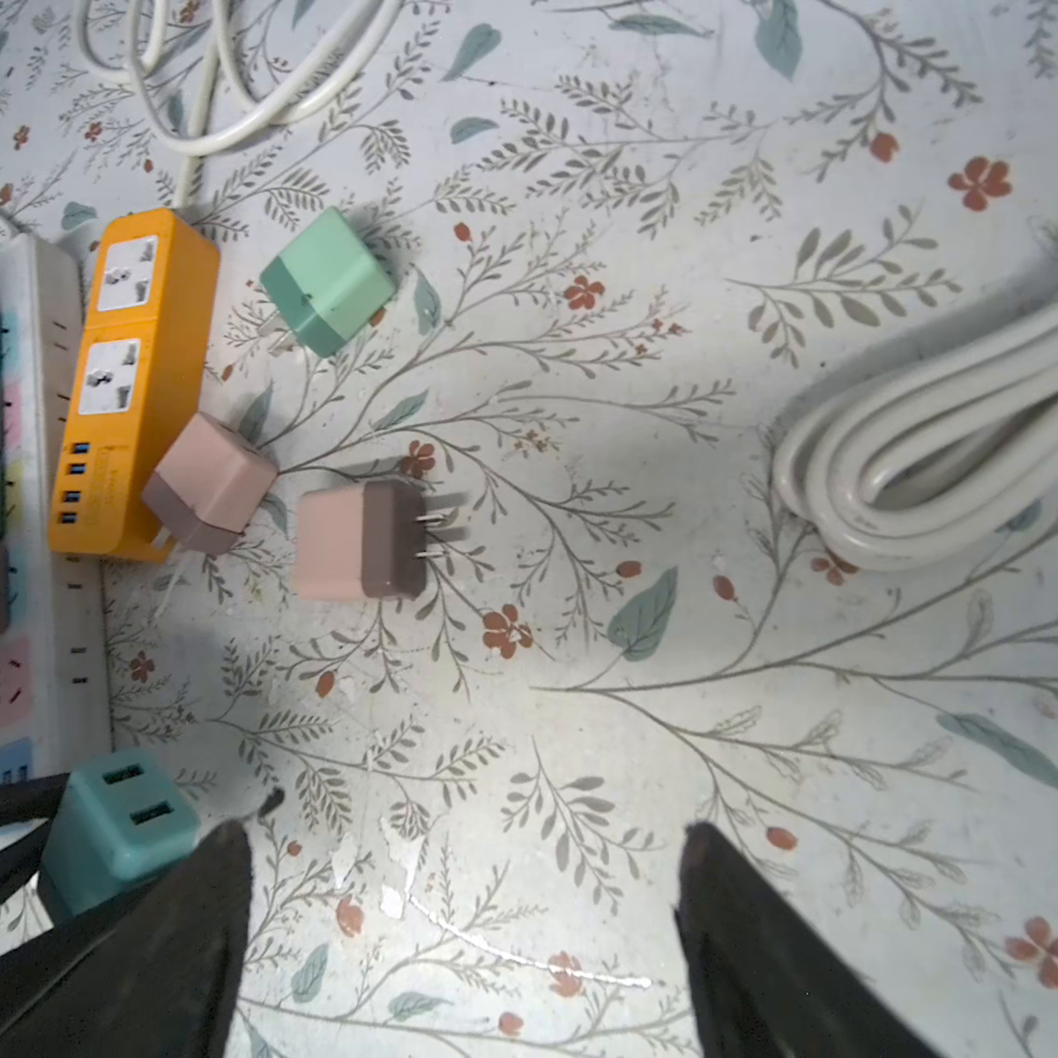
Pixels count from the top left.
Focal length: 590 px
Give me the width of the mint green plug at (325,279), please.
45 mm

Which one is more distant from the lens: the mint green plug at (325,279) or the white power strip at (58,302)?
the white power strip

